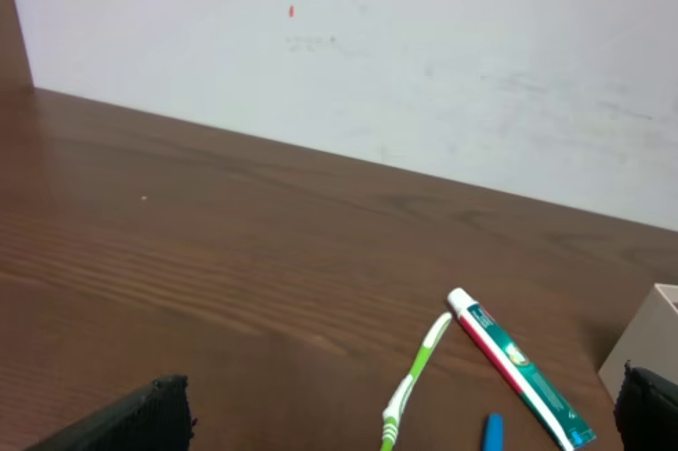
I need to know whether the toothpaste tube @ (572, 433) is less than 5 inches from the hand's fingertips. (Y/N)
N.
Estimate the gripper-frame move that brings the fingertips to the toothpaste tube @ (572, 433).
4.5 inches right, 6.7 inches down, 5.2 inches forward.
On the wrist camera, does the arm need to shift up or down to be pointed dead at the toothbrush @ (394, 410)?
down
